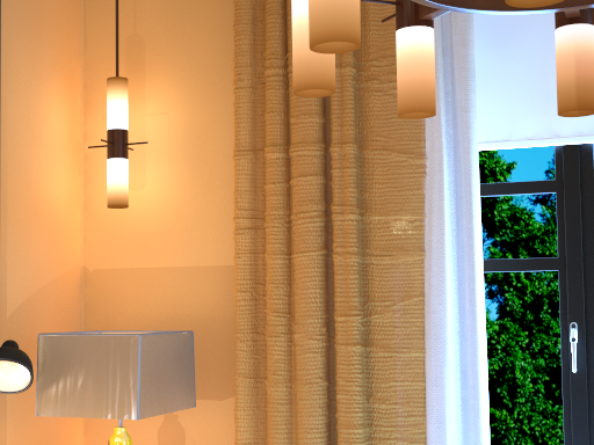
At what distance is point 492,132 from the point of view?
4123mm

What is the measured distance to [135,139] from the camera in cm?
437

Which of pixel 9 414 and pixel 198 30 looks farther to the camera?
pixel 198 30

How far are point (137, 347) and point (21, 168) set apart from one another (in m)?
0.94

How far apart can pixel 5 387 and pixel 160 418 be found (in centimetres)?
84

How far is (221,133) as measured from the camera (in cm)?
424

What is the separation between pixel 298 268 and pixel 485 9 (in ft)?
5.78

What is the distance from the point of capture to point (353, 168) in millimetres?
3843

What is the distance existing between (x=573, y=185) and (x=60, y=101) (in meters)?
2.09

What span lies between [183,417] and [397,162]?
4.48 feet

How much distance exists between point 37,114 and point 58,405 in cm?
122

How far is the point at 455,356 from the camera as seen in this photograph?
3.78 meters

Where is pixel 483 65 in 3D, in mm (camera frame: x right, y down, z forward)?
(727, -618, 4154)

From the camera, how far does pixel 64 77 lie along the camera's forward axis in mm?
4322

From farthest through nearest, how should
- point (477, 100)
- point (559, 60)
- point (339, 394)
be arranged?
point (477, 100) → point (339, 394) → point (559, 60)

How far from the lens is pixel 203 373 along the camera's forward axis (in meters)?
4.18

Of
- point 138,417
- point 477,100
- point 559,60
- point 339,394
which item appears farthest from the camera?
point 477,100

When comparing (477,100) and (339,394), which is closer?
(339,394)

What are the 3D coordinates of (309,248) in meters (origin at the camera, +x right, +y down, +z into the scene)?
(0.04, 0.10, 3.85)

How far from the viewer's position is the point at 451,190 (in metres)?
3.84

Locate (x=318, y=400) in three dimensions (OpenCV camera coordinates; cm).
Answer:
(8, 66, 380)

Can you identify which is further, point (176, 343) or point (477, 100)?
point (477, 100)

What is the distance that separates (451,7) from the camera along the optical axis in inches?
87.7
